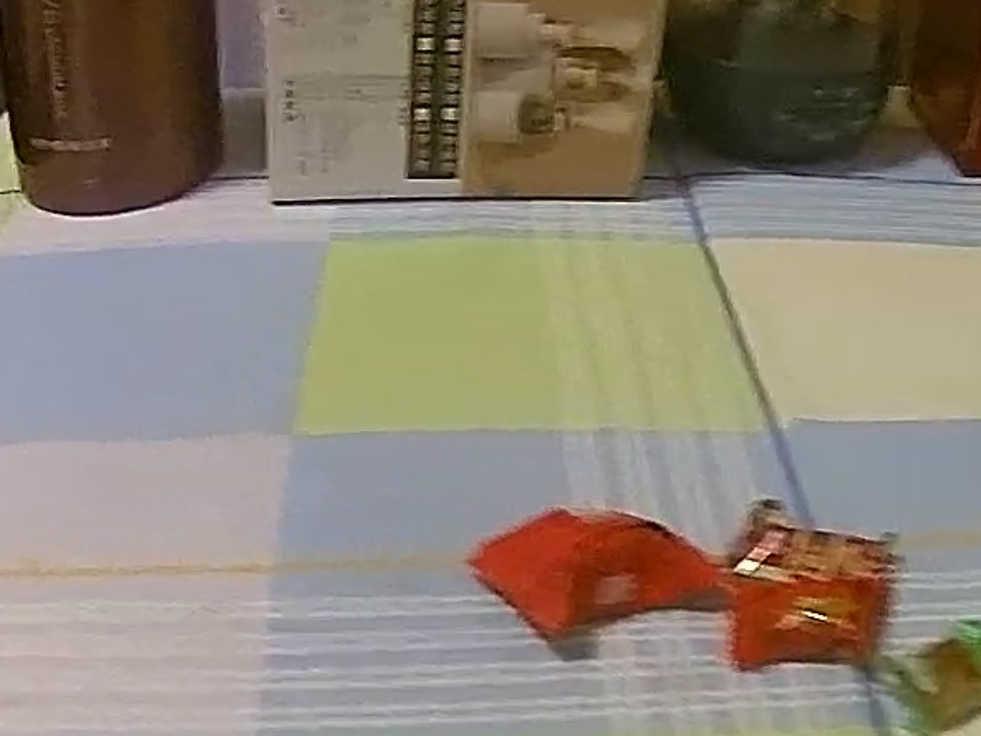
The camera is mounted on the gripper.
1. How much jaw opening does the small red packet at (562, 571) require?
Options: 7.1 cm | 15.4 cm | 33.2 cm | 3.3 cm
3.3 cm
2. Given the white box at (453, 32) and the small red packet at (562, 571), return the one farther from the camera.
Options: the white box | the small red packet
the white box
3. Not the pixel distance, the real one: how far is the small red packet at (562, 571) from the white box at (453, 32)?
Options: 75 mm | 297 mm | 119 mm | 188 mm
297 mm
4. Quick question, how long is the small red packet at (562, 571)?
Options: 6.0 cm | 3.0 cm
6.0 cm
